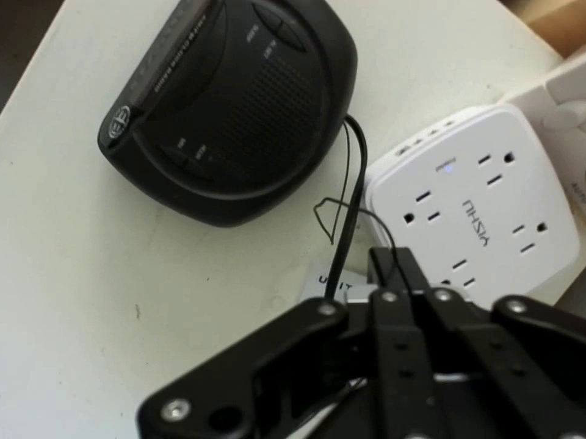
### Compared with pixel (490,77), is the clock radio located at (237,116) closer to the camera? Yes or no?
Yes.

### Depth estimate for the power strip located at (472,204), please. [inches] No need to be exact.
9

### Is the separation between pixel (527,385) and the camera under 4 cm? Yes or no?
No.

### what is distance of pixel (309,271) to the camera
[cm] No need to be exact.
29

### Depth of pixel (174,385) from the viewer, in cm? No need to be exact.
9

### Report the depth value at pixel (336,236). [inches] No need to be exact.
11

